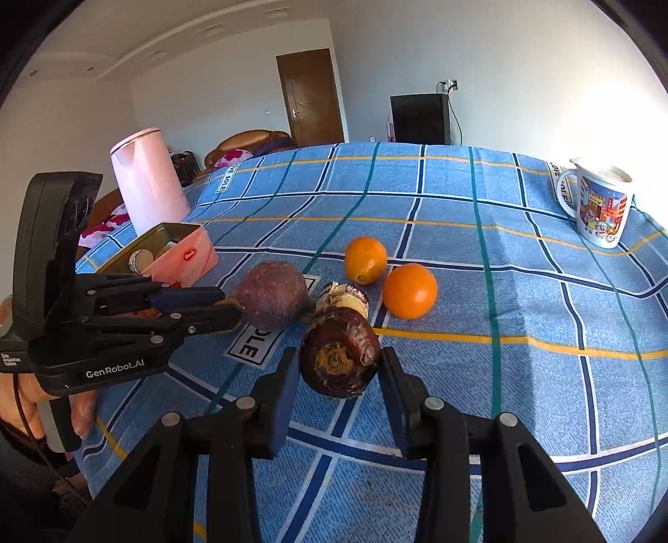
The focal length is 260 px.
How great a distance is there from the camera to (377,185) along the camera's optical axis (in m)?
0.354

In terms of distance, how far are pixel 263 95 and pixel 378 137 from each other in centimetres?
214.9

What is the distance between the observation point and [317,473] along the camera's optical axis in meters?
0.100

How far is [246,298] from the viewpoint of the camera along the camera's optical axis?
153 millimetres

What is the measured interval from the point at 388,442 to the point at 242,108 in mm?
4505

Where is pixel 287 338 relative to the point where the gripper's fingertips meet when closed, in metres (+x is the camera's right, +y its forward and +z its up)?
(-0.035, 0.042, 0.002)

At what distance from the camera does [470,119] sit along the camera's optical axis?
3.762 feet

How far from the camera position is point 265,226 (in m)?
0.322

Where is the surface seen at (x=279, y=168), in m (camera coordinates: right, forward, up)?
(-0.107, 0.433, 0.222)

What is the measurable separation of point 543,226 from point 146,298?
1.359ft

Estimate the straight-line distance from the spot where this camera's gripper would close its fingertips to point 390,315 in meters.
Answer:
0.059

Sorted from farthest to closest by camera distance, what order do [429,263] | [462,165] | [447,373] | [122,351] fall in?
[462,165]
[429,263]
[447,373]
[122,351]

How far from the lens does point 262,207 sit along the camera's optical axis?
1.263ft

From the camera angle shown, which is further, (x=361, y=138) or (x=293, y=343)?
(x=361, y=138)

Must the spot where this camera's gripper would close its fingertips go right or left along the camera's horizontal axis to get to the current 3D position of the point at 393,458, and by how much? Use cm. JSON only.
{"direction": "right", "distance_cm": 2.6}

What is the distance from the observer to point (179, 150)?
3.249m

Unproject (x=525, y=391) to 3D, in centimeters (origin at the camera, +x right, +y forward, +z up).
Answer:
(10.4, 10.4, -5.7)

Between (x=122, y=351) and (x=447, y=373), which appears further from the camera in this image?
(x=447, y=373)

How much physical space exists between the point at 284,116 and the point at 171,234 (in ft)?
13.796

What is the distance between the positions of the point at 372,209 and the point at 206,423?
0.297 meters

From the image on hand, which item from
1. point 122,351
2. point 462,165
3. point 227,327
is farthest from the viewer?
point 462,165

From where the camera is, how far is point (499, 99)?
2.781 feet

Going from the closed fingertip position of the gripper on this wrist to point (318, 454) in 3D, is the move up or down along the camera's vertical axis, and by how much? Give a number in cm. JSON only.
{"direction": "down", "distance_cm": 4.6}

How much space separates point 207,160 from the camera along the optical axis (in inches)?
127.76

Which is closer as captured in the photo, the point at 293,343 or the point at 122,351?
the point at 122,351

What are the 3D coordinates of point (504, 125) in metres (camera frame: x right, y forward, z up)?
(0.869, 0.913, 0.842)

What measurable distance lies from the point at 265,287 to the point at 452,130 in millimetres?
1753
